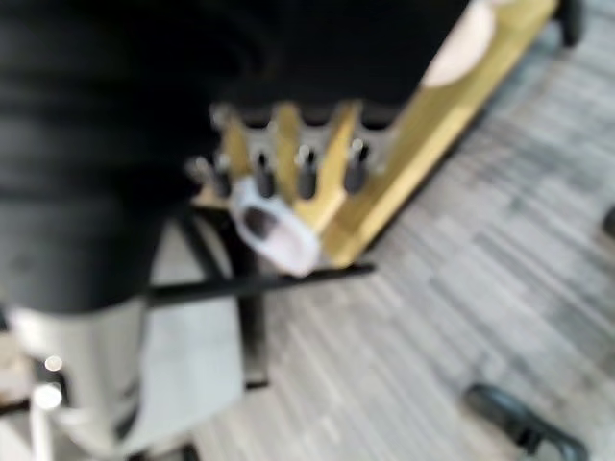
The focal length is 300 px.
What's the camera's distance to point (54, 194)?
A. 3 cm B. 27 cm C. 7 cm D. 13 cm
C
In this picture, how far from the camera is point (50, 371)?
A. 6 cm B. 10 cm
B
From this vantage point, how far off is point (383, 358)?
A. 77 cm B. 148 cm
A
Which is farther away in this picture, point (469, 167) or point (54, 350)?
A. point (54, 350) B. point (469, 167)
B
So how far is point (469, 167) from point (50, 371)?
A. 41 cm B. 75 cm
B
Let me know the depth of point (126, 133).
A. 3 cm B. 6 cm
B
